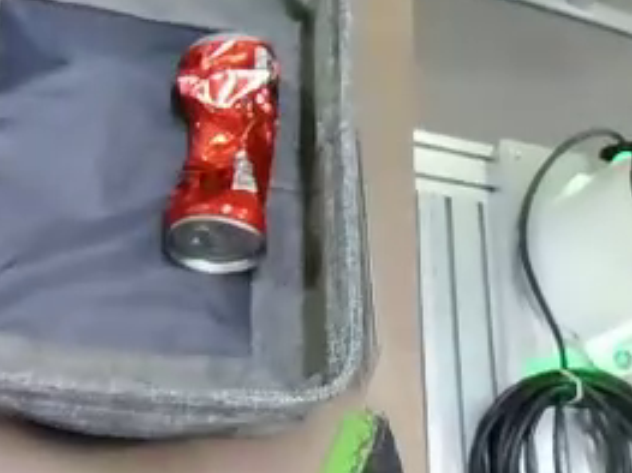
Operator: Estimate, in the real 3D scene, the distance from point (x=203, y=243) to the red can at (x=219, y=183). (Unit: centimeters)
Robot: roughly 3.2 cm
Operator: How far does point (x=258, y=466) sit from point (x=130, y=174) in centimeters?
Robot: roughly 16.7 cm
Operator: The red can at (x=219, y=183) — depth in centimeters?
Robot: roughly 42.7 cm
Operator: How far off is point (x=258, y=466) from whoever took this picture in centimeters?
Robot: roughly 43.0 cm
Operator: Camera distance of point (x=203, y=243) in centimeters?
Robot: roughly 43.4 cm
